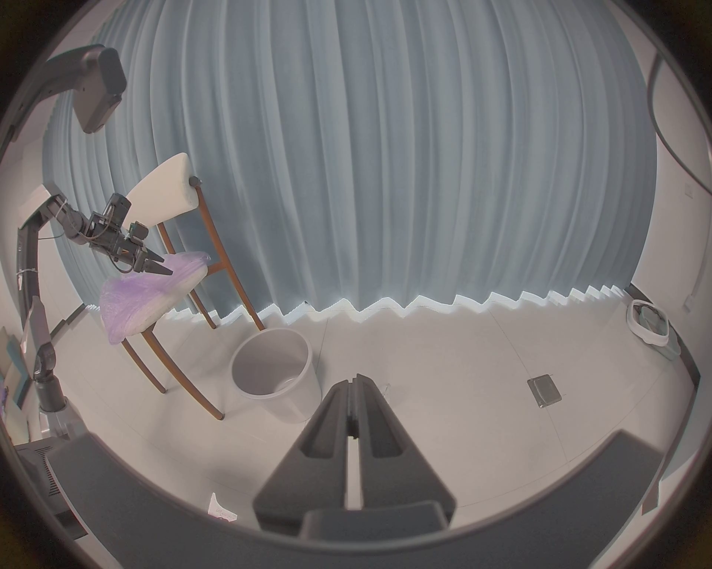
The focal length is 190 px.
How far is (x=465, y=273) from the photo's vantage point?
2.662 ft

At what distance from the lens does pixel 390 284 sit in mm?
886

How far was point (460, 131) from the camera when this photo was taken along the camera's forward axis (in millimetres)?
487

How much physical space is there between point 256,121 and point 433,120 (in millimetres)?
633

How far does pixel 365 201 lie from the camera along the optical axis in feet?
2.286

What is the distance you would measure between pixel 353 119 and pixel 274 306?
35.09 inches

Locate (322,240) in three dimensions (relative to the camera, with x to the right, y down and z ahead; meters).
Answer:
(-0.136, -0.189, 0.793)

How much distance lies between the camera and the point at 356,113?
500 mm

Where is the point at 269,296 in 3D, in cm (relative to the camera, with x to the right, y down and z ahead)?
(-42.4, 5.4, 90.1)

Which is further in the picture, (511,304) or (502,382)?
(511,304)

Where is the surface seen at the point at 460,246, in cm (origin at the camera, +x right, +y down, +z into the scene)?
(43.5, -16.2, 73.3)

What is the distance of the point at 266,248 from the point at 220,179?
1.156 feet

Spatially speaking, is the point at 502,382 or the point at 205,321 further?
the point at 205,321

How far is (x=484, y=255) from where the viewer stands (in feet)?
2.450

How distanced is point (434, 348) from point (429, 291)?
281 millimetres

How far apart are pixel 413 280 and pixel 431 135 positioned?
0.584 meters

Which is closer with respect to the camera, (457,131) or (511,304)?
(457,131)

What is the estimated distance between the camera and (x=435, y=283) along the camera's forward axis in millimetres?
852

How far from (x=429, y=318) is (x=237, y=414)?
0.855 m

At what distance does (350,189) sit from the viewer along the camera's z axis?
644 millimetres

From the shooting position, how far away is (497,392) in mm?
518
